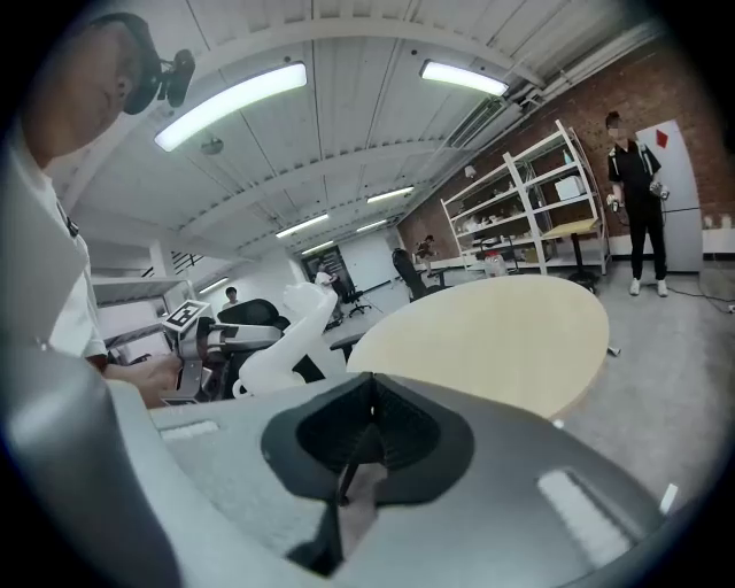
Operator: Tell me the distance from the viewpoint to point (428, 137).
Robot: 7.8 ft
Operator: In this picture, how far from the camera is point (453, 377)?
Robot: 1.2 ft
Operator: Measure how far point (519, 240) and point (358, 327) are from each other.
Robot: 10.9 ft
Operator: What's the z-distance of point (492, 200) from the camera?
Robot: 8.1 ft
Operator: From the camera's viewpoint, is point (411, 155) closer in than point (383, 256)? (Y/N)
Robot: Y
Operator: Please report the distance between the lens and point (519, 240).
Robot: 7.5 ft
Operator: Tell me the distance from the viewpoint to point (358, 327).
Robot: 11.5 ft
